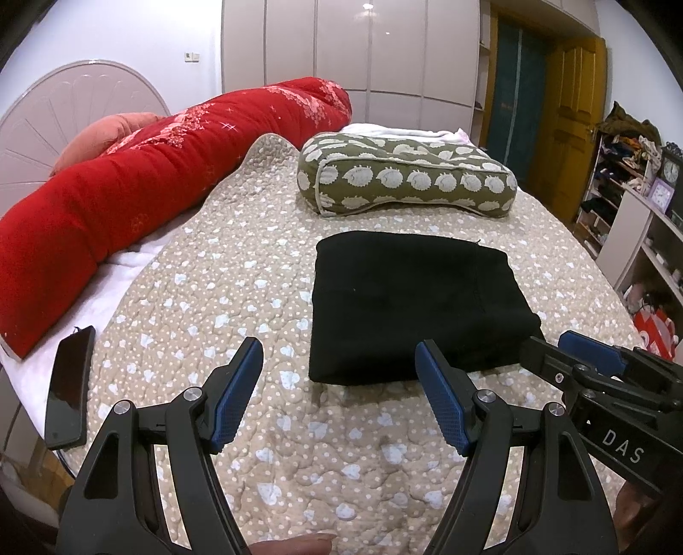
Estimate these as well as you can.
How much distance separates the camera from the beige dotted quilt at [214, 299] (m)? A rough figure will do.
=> 0.27 m
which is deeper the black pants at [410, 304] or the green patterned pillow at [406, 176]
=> the green patterned pillow
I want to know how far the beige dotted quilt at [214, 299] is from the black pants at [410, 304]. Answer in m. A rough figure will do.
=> 0.21 m
